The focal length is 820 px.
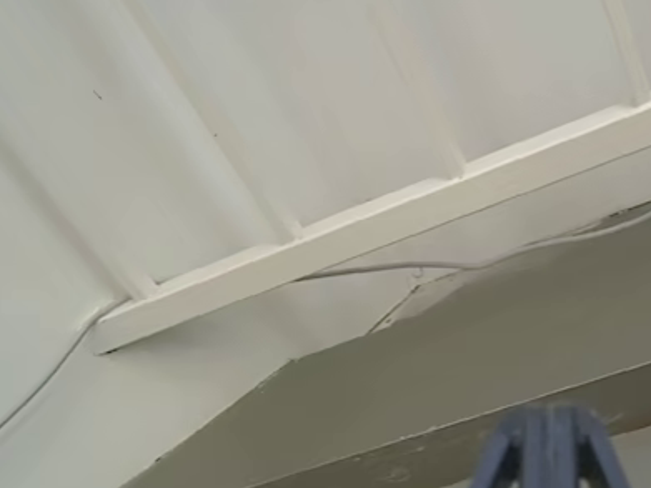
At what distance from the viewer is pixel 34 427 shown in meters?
0.98

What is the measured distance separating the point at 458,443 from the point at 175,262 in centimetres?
41.3

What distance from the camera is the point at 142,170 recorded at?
101.6cm

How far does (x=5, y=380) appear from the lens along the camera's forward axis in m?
0.97

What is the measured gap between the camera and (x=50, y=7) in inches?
37.84

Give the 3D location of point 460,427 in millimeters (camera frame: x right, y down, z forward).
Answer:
(132, 182, 791)

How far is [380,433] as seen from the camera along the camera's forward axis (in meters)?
0.84

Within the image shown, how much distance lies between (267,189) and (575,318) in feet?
1.15

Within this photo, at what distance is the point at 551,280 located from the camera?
0.94 m

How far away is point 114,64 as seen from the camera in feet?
3.26

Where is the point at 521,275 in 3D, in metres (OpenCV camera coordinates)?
(0.241, 0.038, 0.990)

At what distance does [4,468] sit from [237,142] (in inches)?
17.93

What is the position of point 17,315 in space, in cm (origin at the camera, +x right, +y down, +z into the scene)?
(-32.5, 8.3, 96.8)

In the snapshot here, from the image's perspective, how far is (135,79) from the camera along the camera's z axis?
39.51 inches

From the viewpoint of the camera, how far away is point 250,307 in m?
1.09

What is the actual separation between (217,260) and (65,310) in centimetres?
17.6
